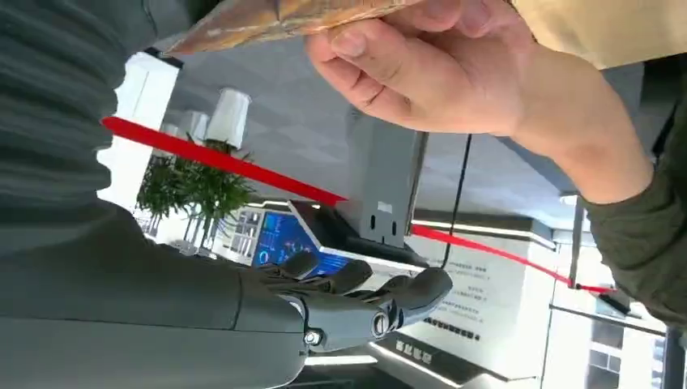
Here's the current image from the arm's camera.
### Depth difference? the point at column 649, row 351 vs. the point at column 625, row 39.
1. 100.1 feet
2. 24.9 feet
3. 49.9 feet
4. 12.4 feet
4.

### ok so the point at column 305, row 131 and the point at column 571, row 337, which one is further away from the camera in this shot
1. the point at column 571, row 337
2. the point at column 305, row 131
1.

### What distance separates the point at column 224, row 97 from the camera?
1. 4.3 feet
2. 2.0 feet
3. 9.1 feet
3.

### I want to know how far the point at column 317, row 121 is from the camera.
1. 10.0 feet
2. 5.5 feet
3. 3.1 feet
1.

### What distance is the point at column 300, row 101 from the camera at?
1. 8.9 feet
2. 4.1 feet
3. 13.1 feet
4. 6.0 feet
1.

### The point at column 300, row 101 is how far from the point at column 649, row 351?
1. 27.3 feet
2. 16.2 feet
2.

